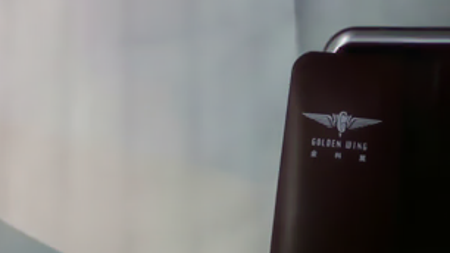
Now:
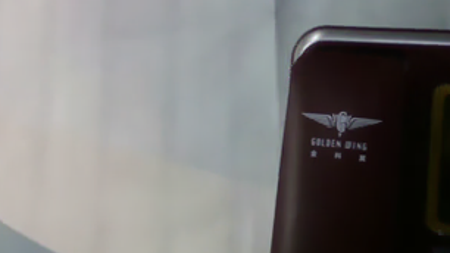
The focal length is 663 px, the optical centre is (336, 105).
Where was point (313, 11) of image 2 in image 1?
[332, 12]
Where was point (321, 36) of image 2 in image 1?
[350, 37]
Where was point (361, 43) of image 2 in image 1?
[390, 43]
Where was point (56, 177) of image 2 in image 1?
[79, 185]
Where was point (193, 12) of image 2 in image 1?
[211, 16]
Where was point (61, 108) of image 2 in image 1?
[80, 116]
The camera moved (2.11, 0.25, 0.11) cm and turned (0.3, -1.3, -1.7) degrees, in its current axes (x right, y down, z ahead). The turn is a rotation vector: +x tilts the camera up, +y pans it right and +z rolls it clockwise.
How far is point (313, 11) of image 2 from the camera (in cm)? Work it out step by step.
In image 1: (332, 12)
Lens distortion: small
Without the rotation = (332, 12) rotated by (-0.3, 1.3, 1.7) degrees = (350, 16)
Parallax in x = 350 - 313 = 37 px
Pixels from centre = 350 - 336 = 14 px
Depth = (focal length × move right - pixels from centre × move ahead) / parallax = (663 × 2.11 - 14 × 0.11) / 37 = (1398.93 - 1.54) / 37 = 1397.39 / 37 = 37.8 cm
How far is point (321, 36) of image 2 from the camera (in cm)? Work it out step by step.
In image 1: (350, 37)
Lens distortion: small
Without the rotation = (350, 37) rotated by (-0.3, 1.3, 1.7) degrees = (367, 41)
Parallax in x = 367 - 321 = 46 px
Pixels from centre = 367 - 336 = 31 px
Depth = (focal length × move right - pixels from centre × move ahead) / parallax = (663 × 2.11 - 31 × 0.11) / 46 = (1398.93 - 3.41) / 46 = 1395.52 / 46 = 30.3 cm
